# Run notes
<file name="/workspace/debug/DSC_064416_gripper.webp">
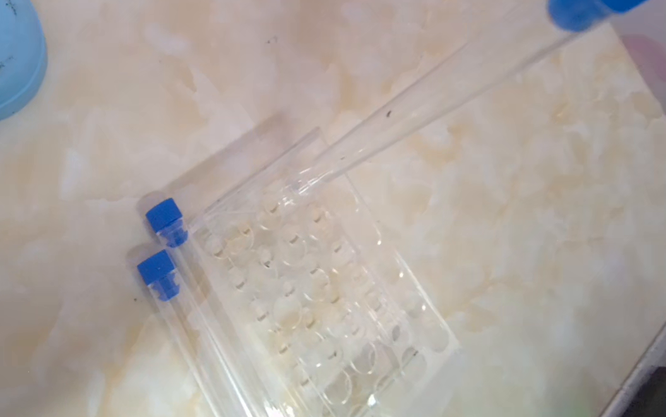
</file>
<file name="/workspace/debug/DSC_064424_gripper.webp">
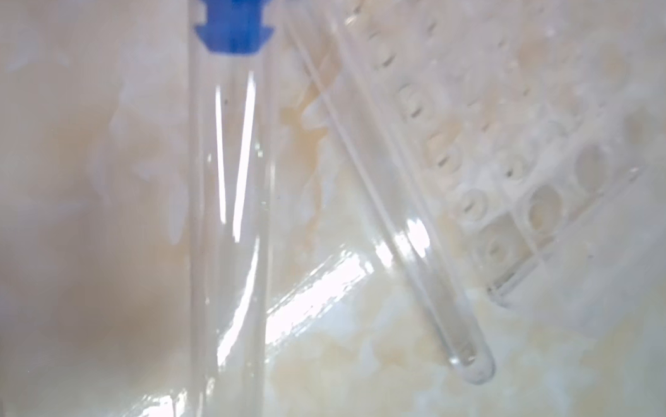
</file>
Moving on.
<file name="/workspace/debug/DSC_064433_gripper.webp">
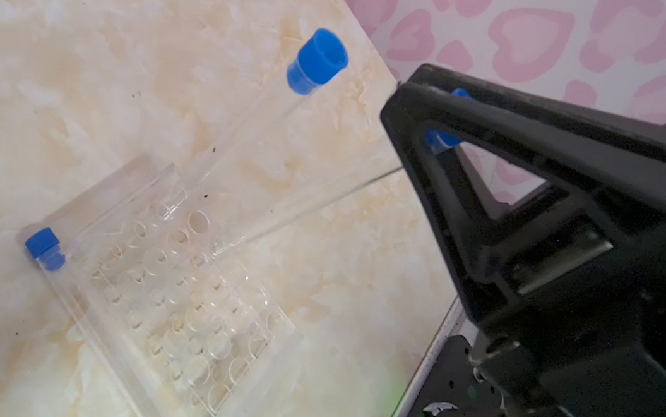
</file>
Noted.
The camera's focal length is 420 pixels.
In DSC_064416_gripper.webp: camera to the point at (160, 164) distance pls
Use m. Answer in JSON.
{"value_m": 0.204}
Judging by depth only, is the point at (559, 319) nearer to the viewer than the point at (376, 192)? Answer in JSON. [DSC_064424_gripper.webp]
{"value": false}
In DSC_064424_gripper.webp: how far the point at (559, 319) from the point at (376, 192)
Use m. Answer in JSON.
{"value_m": 0.092}
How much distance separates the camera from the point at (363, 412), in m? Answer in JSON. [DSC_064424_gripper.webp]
{"value_m": 0.159}
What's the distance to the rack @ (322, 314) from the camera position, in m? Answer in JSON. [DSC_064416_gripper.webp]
{"value_m": 0.233}
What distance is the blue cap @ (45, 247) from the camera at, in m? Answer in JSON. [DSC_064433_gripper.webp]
{"value_m": 0.201}
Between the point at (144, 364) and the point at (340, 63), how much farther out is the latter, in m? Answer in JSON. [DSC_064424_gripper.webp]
{"value_m": 0.022}
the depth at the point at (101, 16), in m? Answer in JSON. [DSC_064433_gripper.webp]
{"value_m": 0.281}
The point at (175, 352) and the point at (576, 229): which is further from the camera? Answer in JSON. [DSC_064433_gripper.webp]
{"value": "point at (175, 352)"}
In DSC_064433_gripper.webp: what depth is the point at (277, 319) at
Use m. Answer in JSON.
{"value_m": 0.302}
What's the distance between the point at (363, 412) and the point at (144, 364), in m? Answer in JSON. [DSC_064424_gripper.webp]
{"value_m": 0.080}
